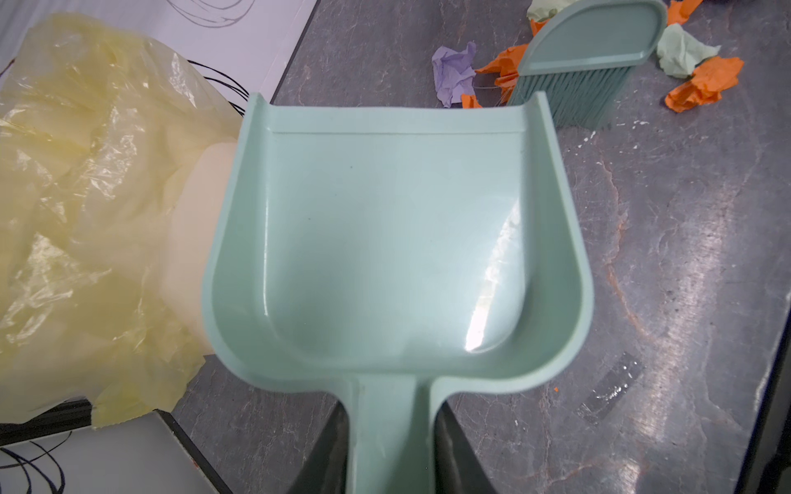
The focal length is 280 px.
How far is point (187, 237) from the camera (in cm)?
19.4
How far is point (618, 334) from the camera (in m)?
0.259
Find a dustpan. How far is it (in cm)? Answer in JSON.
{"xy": [385, 235], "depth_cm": 13.1}
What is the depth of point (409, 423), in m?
0.081
